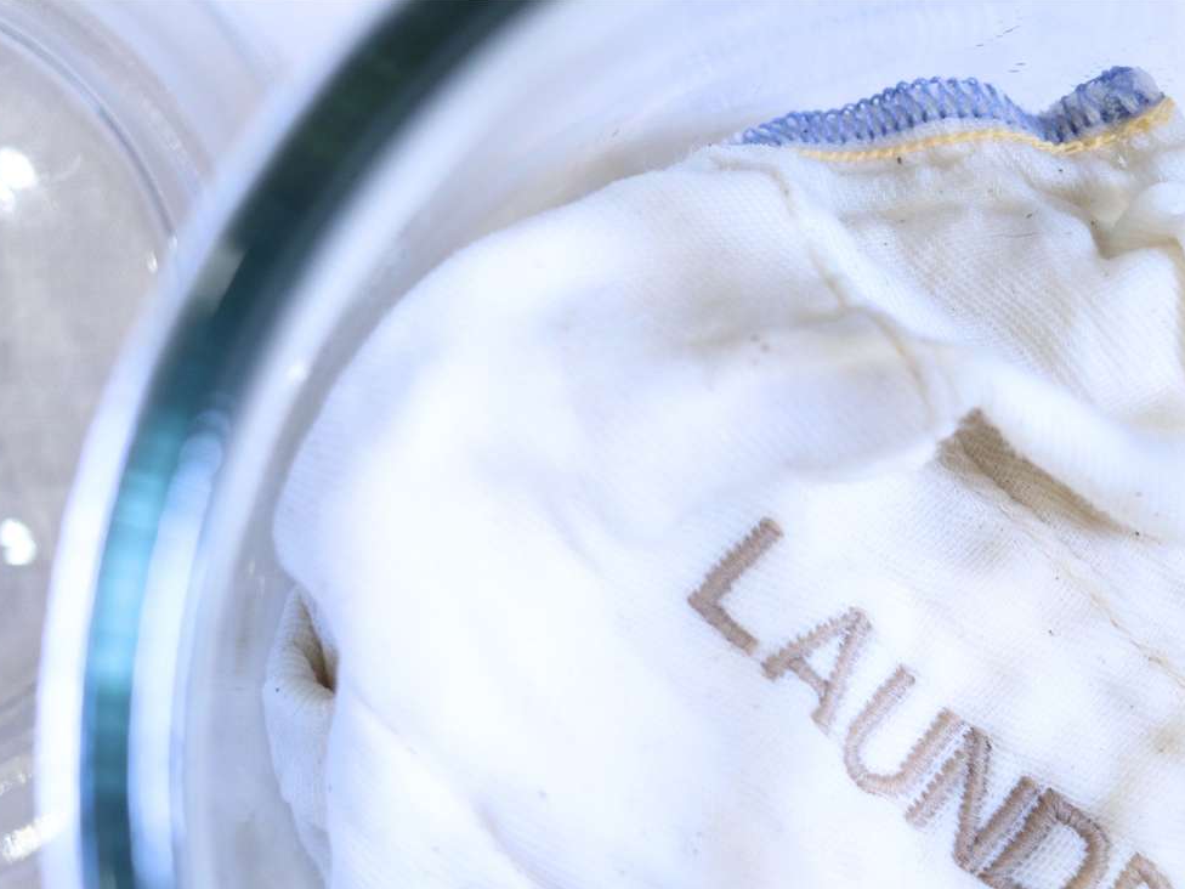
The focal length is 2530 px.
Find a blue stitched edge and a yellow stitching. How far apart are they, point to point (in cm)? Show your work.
Blue stitched edge: pixel (964, 103), depth ≈ 30.0 cm
Yellow stitching: pixel (996, 135), depth ≈ 30.0 cm
Difference across the image ≈ 0.5 cm
Depth difference = 30.0 − 30.0 = 0.0 cm
Total distance = √(difference across the image² + depth difference²) = √(0.5² + 0.0²) = 0.5 cm
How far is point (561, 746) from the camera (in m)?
0.28
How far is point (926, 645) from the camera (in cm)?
28.8
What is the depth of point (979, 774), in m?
0.29
